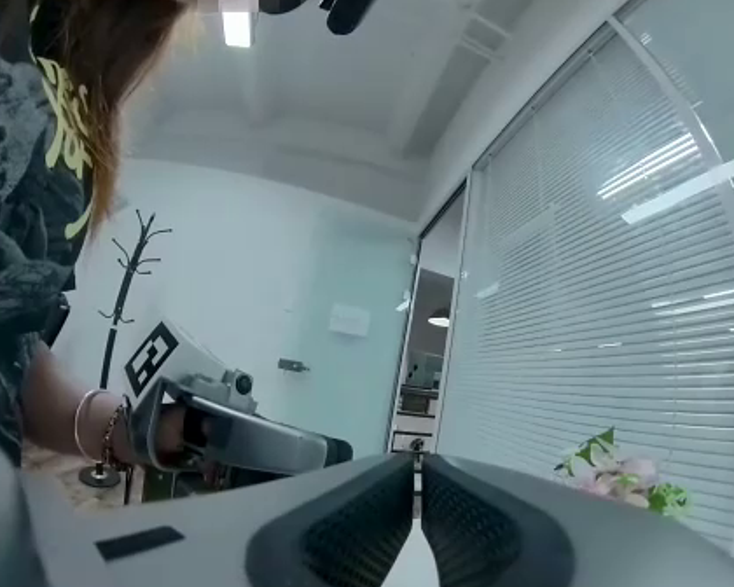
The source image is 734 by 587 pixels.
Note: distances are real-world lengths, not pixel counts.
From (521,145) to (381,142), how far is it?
1.902 m

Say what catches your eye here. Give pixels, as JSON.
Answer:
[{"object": "coat stand", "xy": [135, 261]}]

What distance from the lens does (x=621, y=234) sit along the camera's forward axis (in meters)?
0.463

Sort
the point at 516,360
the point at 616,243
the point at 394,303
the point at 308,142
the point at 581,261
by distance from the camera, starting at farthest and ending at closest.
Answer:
the point at 308,142, the point at 394,303, the point at 516,360, the point at 581,261, the point at 616,243

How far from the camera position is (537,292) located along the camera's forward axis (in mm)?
745

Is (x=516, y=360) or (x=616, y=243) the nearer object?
(x=616, y=243)

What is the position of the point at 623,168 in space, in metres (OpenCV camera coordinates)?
(0.665, -0.373, 0.477)

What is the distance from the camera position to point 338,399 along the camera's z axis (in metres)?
1.861

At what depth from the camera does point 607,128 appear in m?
0.540

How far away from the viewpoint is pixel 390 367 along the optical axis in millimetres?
1963

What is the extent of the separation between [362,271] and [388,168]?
3.809ft

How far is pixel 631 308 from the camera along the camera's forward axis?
399 mm

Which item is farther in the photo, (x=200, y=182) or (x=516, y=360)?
(x=200, y=182)

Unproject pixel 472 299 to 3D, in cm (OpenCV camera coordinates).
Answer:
(48.3, 2.1, 113.6)

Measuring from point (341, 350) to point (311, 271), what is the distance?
0.658 m

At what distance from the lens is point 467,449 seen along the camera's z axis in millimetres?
838

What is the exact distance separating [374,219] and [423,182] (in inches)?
28.08

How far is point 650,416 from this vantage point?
0.281m
